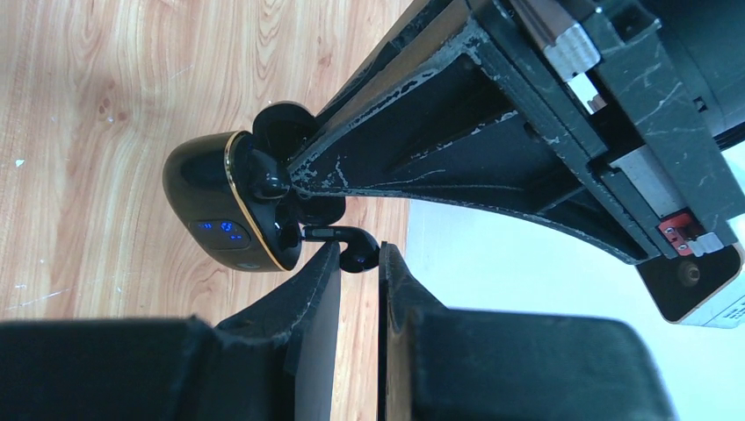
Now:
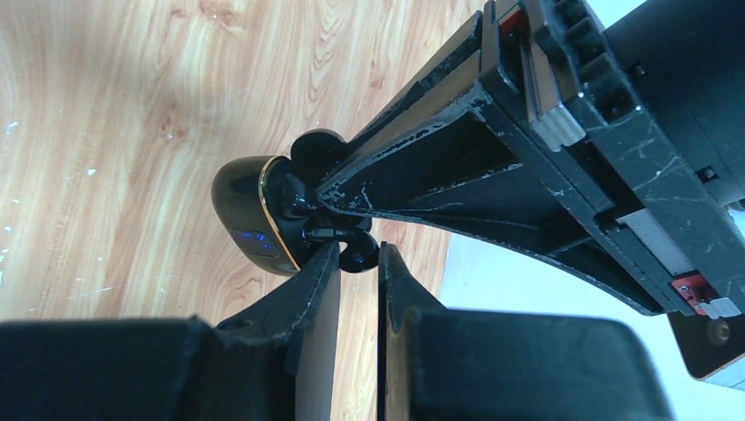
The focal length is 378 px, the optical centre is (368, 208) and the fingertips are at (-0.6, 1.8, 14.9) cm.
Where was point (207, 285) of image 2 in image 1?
[169, 280]
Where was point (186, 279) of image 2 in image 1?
[146, 275]
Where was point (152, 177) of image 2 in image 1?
[94, 166]
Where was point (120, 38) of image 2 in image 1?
[37, 7]
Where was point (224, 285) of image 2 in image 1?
[188, 279]
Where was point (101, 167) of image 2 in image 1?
[31, 157]
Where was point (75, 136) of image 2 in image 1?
out of view
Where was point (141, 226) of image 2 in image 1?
[88, 222]
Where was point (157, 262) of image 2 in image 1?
[111, 260]
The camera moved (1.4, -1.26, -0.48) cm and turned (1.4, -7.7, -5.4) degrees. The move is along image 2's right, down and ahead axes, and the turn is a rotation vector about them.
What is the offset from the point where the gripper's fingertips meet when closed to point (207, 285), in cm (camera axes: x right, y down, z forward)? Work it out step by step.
Match in image 1: (169, 280)
Lens distortion: small
Corrected for the turn = (169, 280) rotated by (-1.4, 7.7, 5.4) degrees = (223, 269)
Shift in x = 223 - 207 = 16 px
Pixels from centre = 223 - 368 = -145 px
Depth = (focal length * move right - pixels from centre * move ahead) / shift = (378 * 1.4 - (-145) * (-0.48)) / 16 = (529.2 - 69.6) / 16 = 459.6 / 16 = 28.7 cm
Right of the camera = (x - centre x) * depth / focal length = (207 - 368) * 28.7 / 378 = -12.2 cm
Down from the camera = (y - centre y) * depth / focal length = (285 - 208) * 28.7 / 378 = 5.8 cm
Offset = (right, down, depth) - fingertips = (-12.2, 5.8, 28.7) - (-0.6, 1.8, 14.9) = (-11.6, 4.0, 13.8) cm
Is that point where the fingertips would close? no
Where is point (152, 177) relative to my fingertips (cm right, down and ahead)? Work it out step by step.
Match in image 1: (94, 166)
Lens distortion: small
Corrected for the turn = (94, 166) rotated by (-1.4, 7.7, 5.4) degrees = (170, 157)
Shift in y = 157 - 177 = -20 px
Pixels from centre = 157 - 208 = -51 px
Depth = (focal length * move down - pixels from centre * move ahead) / shift = (378 * (-1.26) - (-51) * (-0.48)) / (-20) = (-476.28 - 24.48) / (-20) = -500.76 / (-20) = 25.0 cm
Right of the camera = (x - centre x) * depth / focal length = (152 - 368) * 25.0 / 378 = -14.3 cm
Down from the camera = (y - centre y) * depth / focal length = (177 - 208) * 25.0 / 378 = -2.1 cm
Offset = (right, down, depth) - fingertips = (-14.3, -2.1, 25.0) - (-0.6, 1.8, 14.9) = (-13.7, -3.9, 10.1) cm
Is that point where the fingertips would close? no
